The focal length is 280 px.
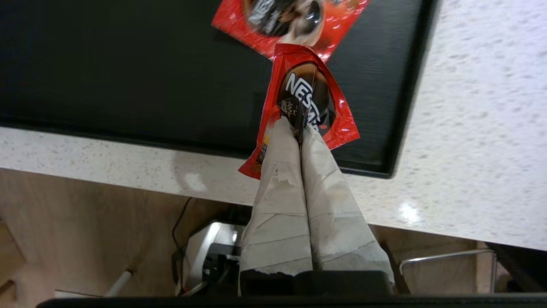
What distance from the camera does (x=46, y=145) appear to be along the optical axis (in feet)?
0.772

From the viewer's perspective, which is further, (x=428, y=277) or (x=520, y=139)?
(x=428, y=277)

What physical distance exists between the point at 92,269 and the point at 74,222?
0.263m

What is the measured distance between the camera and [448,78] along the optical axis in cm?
18.2

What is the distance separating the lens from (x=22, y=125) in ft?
0.737

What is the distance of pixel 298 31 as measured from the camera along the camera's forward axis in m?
0.177

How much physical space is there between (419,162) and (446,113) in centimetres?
3.8

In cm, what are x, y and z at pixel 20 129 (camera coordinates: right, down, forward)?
(-21.6, -2.1, 23.2)

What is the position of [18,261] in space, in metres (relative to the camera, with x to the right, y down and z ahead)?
(-1.281, 0.536, 1.368)

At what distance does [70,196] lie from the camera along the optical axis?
3.793ft

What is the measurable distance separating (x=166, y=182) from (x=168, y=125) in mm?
49

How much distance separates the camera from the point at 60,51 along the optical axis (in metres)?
0.208

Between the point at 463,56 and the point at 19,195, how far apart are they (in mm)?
1621

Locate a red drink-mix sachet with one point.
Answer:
[337,124]

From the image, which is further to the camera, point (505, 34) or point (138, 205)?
point (138, 205)

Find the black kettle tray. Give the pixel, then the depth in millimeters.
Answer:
[106, 64], 206 millimeters

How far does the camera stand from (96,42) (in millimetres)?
202

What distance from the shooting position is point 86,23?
0.199 metres

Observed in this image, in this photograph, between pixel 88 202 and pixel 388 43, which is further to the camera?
pixel 88 202
